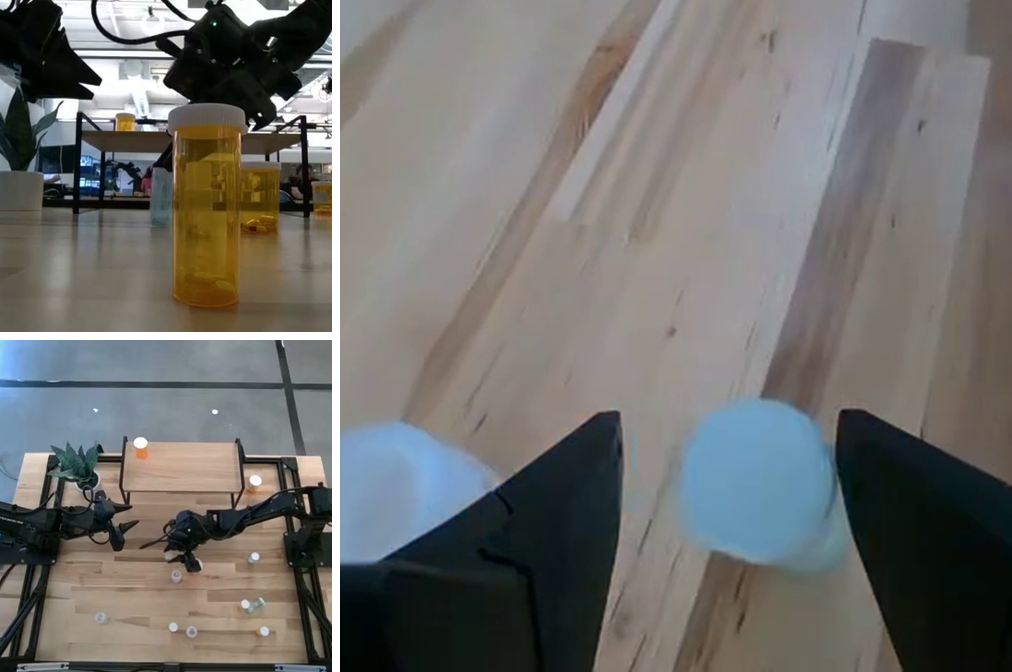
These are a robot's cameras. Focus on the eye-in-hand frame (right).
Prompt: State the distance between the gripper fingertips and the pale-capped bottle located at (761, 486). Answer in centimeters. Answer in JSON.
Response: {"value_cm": 0.9}

